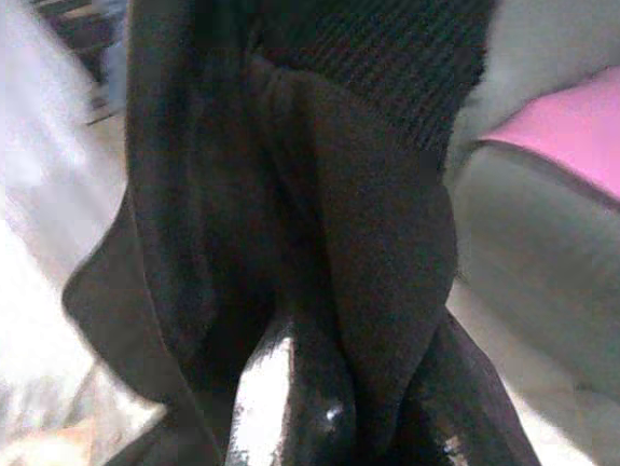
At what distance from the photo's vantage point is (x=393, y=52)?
0.063 meters

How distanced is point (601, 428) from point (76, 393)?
3.368ft

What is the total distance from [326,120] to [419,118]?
13 mm

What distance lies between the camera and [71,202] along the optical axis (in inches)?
25.89

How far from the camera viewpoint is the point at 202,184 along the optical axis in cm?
9.2

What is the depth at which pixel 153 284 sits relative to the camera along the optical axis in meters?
0.092

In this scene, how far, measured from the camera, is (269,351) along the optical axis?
2.49 inches

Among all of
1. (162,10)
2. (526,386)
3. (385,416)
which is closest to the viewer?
(385,416)

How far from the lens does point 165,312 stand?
3.68 inches

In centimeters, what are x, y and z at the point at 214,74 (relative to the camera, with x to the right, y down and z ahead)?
(-1.9, -3.1, 8.6)

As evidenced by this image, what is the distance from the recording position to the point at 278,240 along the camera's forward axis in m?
0.085

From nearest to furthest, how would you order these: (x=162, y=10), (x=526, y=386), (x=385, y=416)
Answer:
(x=385, y=416) → (x=162, y=10) → (x=526, y=386)

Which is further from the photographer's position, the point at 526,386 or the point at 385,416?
the point at 526,386

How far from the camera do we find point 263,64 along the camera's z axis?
0.261ft

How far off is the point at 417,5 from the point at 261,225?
4.7 cm

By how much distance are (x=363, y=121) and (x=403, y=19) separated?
0.053ft

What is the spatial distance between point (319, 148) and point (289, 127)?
12 mm

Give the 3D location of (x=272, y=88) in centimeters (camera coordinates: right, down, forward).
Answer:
(-0.7, -2.6, 7.8)

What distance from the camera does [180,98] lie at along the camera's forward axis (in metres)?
0.087

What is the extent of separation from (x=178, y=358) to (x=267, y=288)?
27 mm

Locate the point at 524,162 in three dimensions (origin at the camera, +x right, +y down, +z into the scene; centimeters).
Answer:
(30.7, -10.1, 61.9)

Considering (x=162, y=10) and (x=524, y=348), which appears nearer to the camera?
(x=162, y=10)

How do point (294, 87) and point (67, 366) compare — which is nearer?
point (294, 87)
